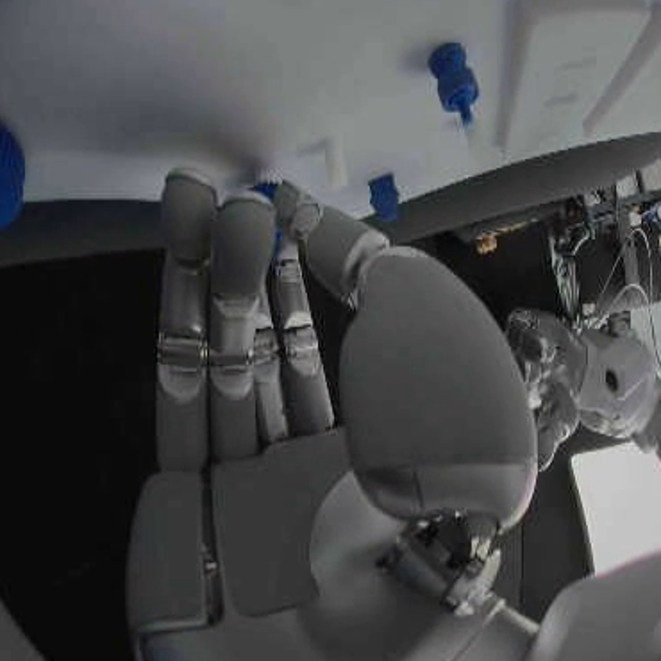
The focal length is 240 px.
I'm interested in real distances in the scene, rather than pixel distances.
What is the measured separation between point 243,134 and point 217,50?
0.04 meters

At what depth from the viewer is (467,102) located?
0.182 feet

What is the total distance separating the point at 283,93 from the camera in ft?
0.21

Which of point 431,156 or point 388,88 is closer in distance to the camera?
point 388,88

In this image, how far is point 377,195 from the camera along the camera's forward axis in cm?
15.3

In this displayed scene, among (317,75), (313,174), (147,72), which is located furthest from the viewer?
(313,174)

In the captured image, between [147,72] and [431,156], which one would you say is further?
[431,156]

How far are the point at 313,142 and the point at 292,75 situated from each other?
41 millimetres

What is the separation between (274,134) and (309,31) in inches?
1.80

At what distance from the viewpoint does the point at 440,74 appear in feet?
0.18

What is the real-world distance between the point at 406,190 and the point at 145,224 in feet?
0.70

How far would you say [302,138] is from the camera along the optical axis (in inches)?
3.62

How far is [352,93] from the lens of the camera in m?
0.07

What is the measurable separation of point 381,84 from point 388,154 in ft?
0.19

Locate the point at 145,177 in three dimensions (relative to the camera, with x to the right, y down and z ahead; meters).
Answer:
(-0.086, -0.053, 0.082)

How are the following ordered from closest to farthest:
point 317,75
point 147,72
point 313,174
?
point 147,72, point 317,75, point 313,174

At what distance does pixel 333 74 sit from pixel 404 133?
5.8 cm

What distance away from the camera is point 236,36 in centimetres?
3.9

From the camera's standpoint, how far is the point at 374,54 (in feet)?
0.17

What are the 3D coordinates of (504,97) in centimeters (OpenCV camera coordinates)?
(8.0, -8.2, 7.0)

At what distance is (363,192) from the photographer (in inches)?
6.92

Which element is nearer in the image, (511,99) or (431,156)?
(511,99)

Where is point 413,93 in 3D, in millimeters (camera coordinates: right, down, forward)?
(33, -74, 72)
